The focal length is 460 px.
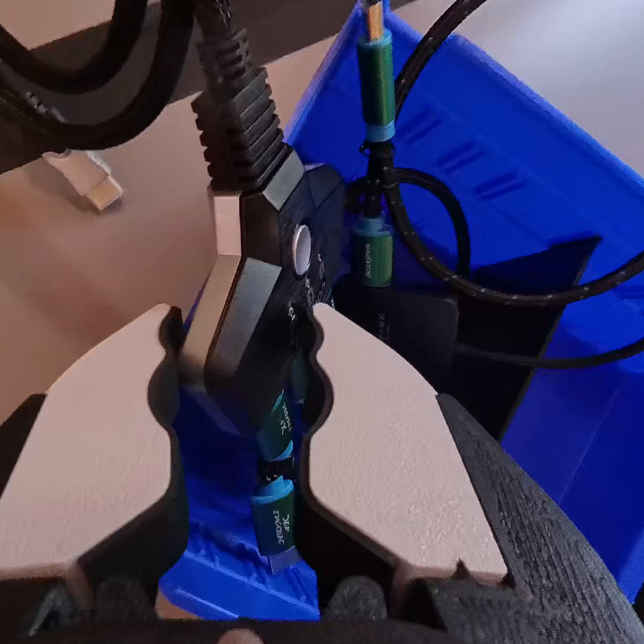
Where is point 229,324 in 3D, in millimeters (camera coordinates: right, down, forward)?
(-24, 1, 108)

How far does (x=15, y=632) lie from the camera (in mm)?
48

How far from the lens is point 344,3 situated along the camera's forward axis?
0.27m

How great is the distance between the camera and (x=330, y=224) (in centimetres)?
15.1

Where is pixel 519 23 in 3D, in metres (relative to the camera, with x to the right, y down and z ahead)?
(0.109, -0.174, 0.306)

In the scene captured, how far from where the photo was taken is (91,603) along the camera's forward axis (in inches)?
2.27

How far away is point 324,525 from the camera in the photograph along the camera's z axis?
70mm

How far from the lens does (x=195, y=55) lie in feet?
0.78

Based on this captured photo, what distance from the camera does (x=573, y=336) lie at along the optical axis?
321 mm

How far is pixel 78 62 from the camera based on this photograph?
218 mm

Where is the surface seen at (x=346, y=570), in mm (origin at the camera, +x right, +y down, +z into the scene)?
(3, 38, 70)

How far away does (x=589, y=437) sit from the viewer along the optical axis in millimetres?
333
